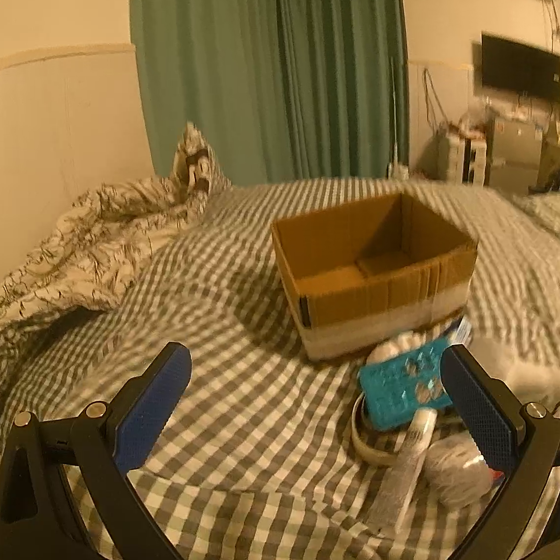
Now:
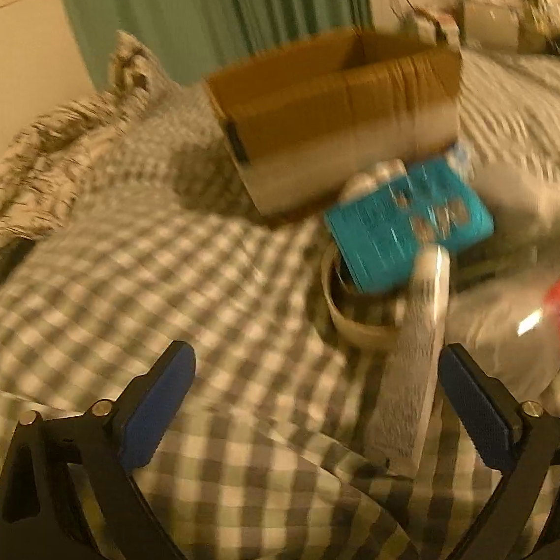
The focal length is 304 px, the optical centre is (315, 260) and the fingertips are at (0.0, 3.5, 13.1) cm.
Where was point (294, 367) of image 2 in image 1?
[327, 470]
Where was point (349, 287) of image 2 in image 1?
[367, 423]
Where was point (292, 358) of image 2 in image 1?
[325, 465]
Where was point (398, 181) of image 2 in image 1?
[412, 352]
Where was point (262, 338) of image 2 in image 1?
[307, 449]
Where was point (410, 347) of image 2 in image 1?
[402, 466]
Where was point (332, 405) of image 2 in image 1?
[347, 495]
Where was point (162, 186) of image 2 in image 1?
[224, 308]
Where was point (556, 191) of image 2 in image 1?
[525, 360]
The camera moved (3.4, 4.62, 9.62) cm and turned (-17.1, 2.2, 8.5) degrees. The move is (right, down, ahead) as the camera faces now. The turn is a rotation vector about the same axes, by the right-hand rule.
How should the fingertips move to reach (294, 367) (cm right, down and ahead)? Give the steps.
Same point in image 1: (327, 470)
Lens distortion: too large to triangulate
Depth by eye ~ 16.1 cm
Right of the camera ~ -1.1 cm
Down from the camera ~ 5.9 cm
Offset = (right, down, depth) - fingertips = (-1.1, 5.9, 16.1) - (0.0, 3.5, 13.1) = (-1.1, 2.4, 3.0) cm
Between the fingers? no
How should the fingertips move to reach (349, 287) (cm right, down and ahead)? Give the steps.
Same point in image 1: (367, 423)
Lens distortion: too large to triangulate
Depth by eye ~ 19.5 cm
Right of the camera = (x - centre x) * depth / focal length = (349 - 315) * 19.5 / 304 = 2.2 cm
Down from the camera = (y - centre y) * depth / focal length = (287 - 260) * 19.5 / 304 = 1.7 cm
Offset = (right, down, depth) - fingertips = (2.2, 1.7, 19.5) - (0.0, 3.5, 13.1) = (2.2, -1.8, 6.4) cm
Between the fingers? no
